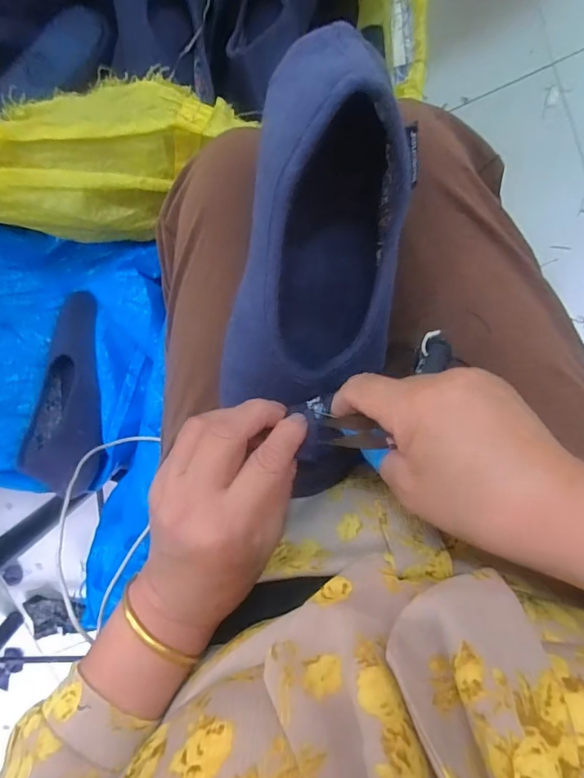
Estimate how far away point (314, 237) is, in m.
0.226
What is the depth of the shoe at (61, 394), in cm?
56.1
